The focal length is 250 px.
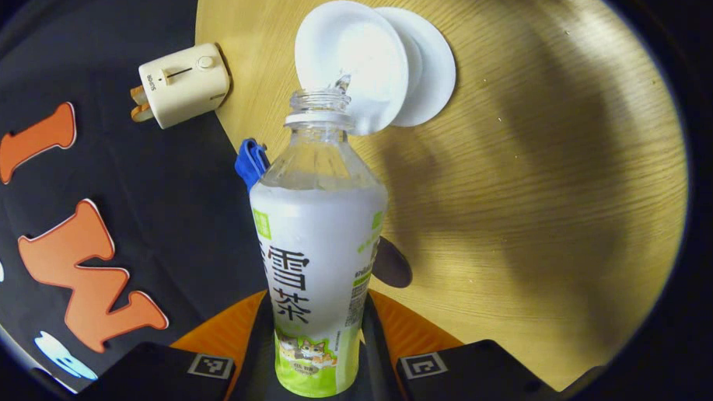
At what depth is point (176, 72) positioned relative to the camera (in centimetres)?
26.9

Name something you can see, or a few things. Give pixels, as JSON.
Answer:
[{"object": "teacup", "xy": [352, 65]}, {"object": "water bottle", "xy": [318, 248]}]

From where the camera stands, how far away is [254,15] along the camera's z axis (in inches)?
8.16

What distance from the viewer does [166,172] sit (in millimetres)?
422

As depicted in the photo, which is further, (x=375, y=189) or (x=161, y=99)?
(x=161, y=99)

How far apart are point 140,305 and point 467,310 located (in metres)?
0.586

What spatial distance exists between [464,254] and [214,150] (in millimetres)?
562

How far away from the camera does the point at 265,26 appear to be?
0.689 ft

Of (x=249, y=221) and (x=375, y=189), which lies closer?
(x=375, y=189)

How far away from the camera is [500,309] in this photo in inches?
7.75

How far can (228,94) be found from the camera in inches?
15.79

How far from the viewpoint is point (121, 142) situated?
0.349 meters

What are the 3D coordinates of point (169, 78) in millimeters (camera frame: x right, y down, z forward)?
(-289, -222, 265)

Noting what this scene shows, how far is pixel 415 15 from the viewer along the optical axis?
0.104 meters

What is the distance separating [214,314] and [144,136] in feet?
1.613

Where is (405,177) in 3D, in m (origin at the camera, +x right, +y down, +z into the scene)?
(0.042, -0.022, 0.208)

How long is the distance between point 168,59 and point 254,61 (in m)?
0.171

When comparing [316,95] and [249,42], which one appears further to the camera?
[249,42]
